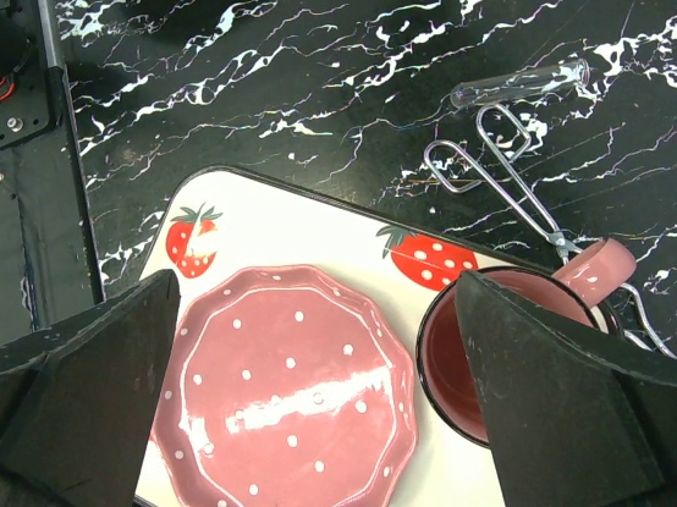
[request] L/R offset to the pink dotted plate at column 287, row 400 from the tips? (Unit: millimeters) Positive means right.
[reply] -23
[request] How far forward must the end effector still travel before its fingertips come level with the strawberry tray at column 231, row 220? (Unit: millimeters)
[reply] 177
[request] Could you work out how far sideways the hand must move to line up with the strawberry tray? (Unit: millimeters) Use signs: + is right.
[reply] -73
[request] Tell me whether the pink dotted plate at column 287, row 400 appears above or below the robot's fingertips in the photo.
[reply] below
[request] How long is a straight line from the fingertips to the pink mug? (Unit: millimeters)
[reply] 163
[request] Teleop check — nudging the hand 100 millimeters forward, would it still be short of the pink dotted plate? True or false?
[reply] false
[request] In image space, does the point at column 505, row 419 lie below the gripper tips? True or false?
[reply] true
